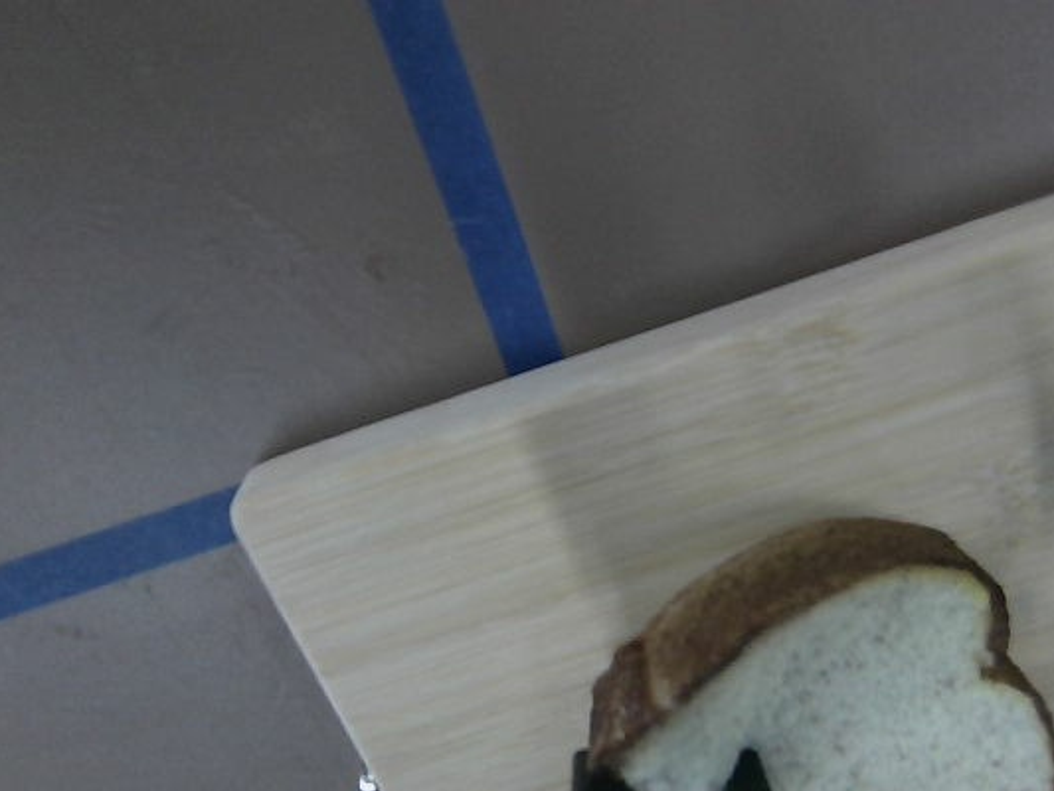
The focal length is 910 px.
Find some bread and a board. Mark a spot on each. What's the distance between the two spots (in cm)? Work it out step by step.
Bread: at (837, 651), depth ≈ 14.3 cm
Board: at (991, 380), depth ≈ 14.9 cm
Offset in the image plane ≈ 5.1 cm
Depth offset = 14.9 - 14.3 = 0.6 cm
Straight-line distance = sqrt(offset in the image plane^2 + depth offset^2) = sqrt(5.1^2 + 0.6^2) = 5.1 cm
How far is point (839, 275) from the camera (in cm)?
14.9
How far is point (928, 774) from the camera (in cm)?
15.4
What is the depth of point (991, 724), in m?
0.155
